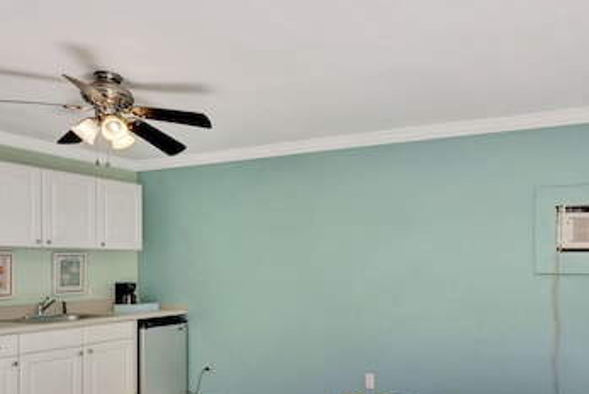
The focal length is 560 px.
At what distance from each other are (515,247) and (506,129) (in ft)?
2.78

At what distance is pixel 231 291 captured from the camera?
5.20 m

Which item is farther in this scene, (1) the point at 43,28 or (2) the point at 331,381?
(2) the point at 331,381

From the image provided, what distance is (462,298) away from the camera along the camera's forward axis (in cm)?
399

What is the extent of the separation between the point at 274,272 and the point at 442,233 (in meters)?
1.58

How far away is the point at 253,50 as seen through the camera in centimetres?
280

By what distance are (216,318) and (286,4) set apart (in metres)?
3.61

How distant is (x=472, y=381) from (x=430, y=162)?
5.47 ft

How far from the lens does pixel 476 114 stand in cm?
381

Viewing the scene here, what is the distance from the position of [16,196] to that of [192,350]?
79.5 inches

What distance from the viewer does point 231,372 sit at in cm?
514

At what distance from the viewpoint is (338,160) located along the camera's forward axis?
4.68 metres

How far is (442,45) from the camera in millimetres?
2635

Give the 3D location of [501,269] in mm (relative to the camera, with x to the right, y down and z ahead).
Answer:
(1494, 520, 3845)

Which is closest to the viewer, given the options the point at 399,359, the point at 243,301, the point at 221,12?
the point at 221,12

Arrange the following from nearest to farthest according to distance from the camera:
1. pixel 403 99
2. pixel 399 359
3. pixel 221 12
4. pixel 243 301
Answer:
pixel 221 12, pixel 403 99, pixel 399 359, pixel 243 301

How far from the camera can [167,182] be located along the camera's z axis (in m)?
5.72

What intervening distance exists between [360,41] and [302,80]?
659mm

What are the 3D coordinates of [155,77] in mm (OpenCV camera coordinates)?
(-741, -651, 3255)

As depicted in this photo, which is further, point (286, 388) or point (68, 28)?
point (286, 388)

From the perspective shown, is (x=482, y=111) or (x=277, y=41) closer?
(x=277, y=41)

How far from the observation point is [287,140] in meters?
4.79

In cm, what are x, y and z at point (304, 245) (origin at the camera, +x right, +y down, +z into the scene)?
(10, 42, 481)
